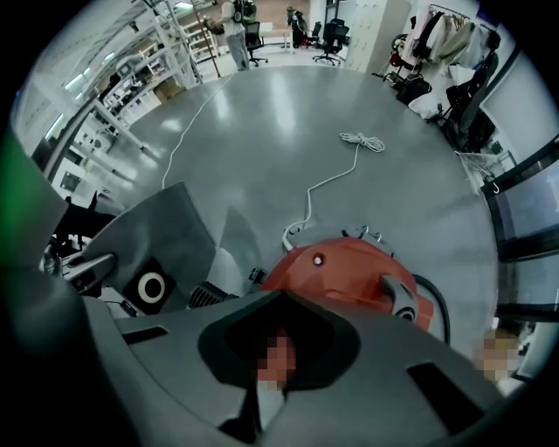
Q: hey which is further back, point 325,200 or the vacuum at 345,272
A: Point 325,200
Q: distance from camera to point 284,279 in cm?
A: Approximately 12.0 cm
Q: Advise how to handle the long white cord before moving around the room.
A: coil it up to avoid tripping or snagging
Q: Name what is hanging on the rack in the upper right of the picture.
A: clothes
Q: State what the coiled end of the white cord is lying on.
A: the grey floor
